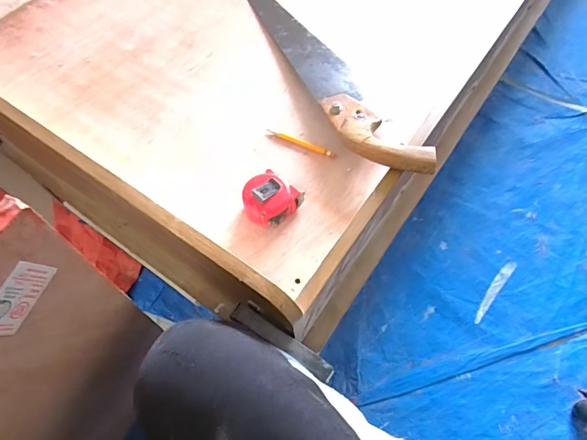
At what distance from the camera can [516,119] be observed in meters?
1.059

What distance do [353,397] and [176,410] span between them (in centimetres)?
50.1

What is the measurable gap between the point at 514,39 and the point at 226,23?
535 mm

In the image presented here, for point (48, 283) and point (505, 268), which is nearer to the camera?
point (48, 283)

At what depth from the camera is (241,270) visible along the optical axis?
40.9 centimetres

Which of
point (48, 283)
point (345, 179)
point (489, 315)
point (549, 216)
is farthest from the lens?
point (549, 216)

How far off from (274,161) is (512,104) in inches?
32.72

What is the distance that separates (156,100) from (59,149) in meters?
0.179

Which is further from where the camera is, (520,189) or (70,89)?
(520,189)

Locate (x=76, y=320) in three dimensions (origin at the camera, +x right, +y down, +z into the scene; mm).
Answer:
(-170, 79, 318)

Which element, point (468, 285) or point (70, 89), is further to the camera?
point (468, 285)

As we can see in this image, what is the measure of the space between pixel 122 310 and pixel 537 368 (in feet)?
2.502

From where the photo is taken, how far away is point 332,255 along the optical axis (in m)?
0.469

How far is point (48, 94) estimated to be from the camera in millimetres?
629

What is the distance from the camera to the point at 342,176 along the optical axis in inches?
21.73

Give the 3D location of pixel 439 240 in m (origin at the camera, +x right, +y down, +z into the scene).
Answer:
(0.328, 0.045, 0.910)

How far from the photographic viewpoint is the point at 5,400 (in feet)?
0.900

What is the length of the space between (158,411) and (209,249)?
15.6cm

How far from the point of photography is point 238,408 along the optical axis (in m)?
0.335

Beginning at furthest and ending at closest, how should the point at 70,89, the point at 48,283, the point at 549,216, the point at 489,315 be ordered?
the point at 549,216, the point at 489,315, the point at 70,89, the point at 48,283

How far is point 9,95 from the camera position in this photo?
2.046ft

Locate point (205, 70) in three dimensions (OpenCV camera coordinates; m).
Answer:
(-0.142, -0.242, 0.653)

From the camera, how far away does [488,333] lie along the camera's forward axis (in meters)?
0.810
